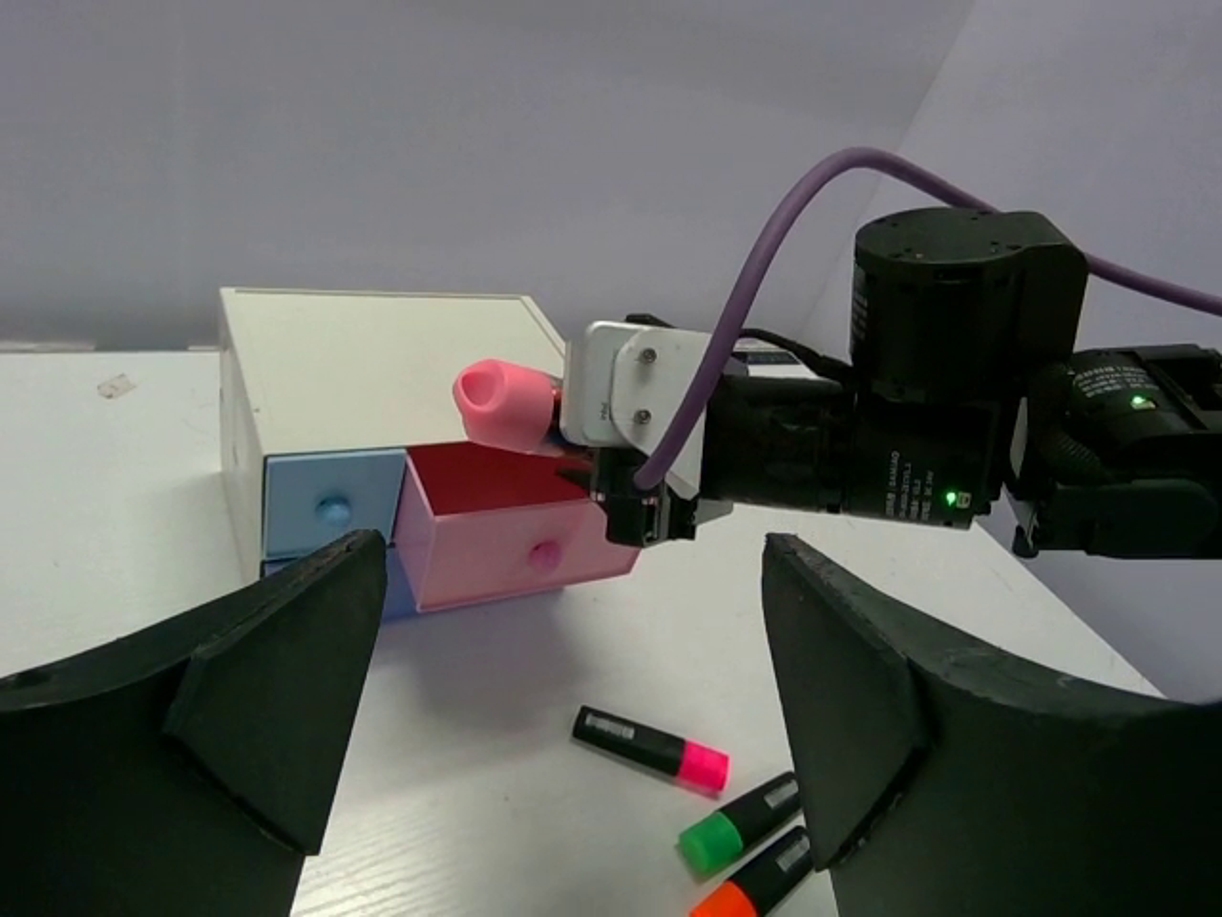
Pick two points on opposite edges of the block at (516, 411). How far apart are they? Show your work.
Actual span ≈ 4.2 cm
Edges: (511, 452), (522, 364)
Span in pixels = √((522 − 511)² + (452 − 364)²) = 89 px
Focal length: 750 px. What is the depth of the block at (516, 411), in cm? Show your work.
Depth = focal length × actual span / span in pixels = 750 × 4.2 / 89 = 35.4 cm
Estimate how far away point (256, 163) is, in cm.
64.2
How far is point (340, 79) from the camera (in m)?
0.63
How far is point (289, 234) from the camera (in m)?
0.69
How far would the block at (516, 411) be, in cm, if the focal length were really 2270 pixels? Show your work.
Depth = focal length × actual span / span in pixels = 2270 × 4.2 / 89 = 107.1 cm
